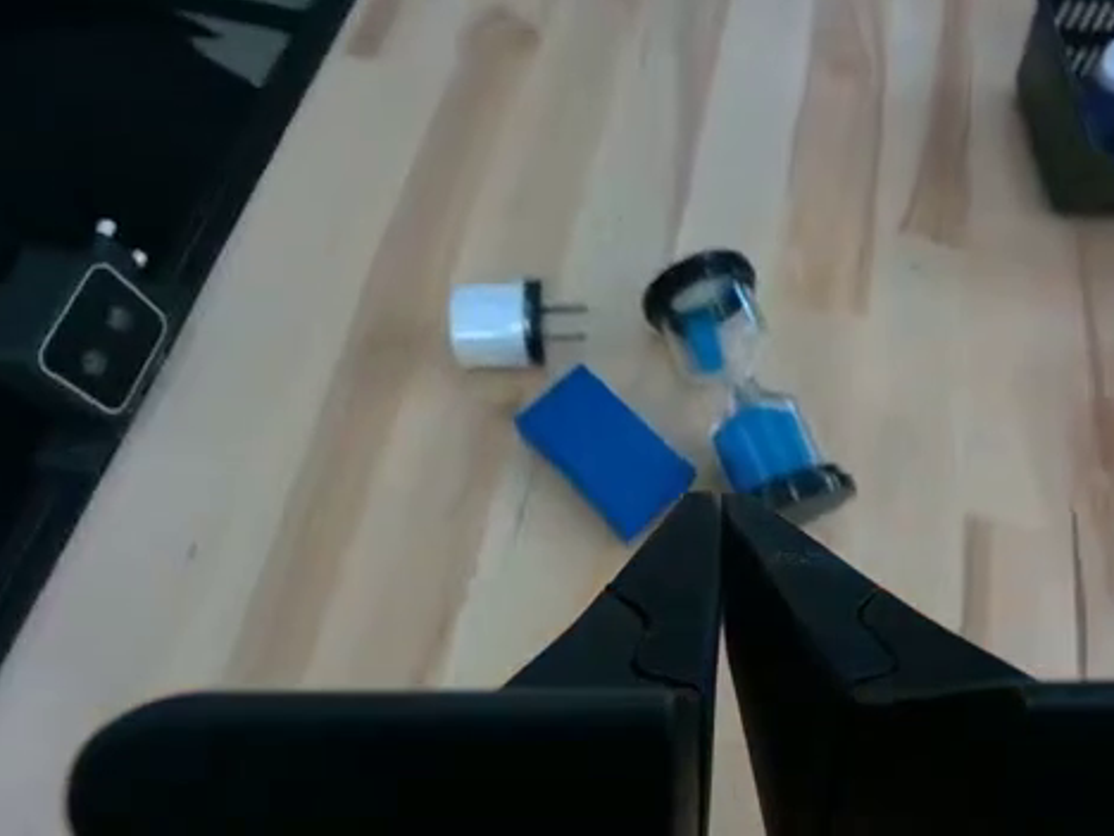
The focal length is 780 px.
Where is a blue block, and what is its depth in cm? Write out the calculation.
Location: (629, 475)
Endpoints: (570, 483), (639, 416)
Size in the image = sqrt((639 - 570)**2 + (483 - 416)**2) = 96 px
True size ~ 3.5 cm
Depth = focal length * true size / size in the image = 780 * 3.5 / 96 = 28.4 cm
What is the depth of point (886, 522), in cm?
29.7
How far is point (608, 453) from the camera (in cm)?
28.3
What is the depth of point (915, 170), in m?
0.373
